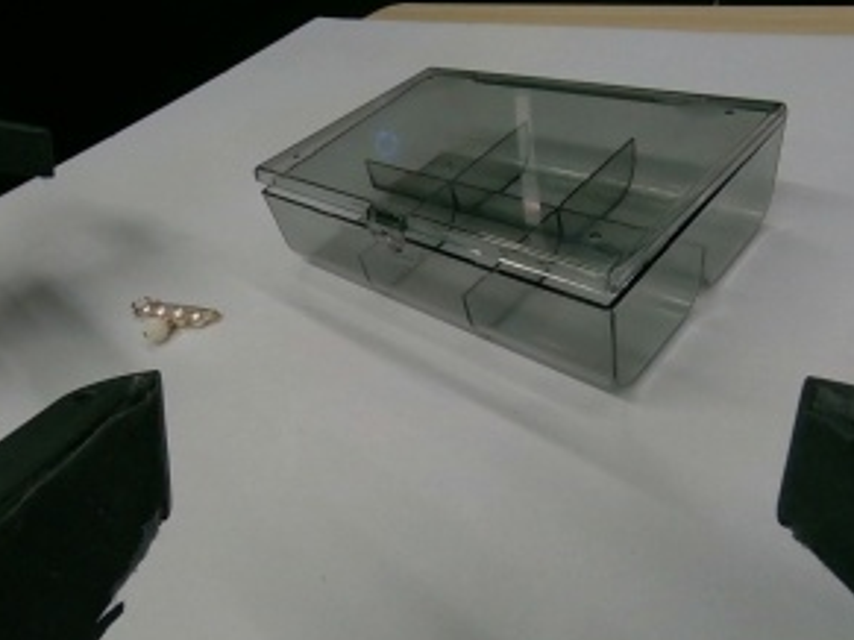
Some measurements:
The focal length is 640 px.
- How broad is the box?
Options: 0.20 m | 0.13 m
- 0.20 m
